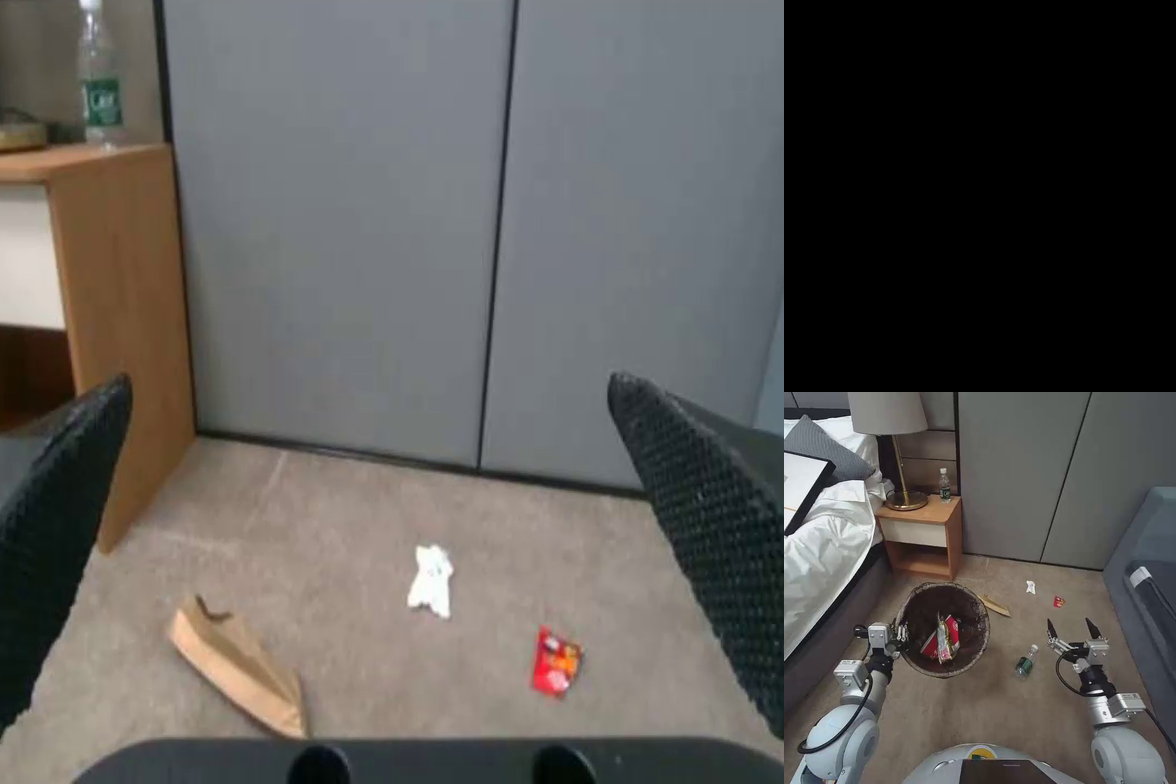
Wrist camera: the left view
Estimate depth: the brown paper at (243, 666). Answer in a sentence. In this image, the depth of the brown paper at (243, 666) is roughly 61.5 cm.
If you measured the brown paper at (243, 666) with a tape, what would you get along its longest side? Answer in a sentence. Measured end to end, the brown paper at (243, 666) is approximately 20.5 cm.
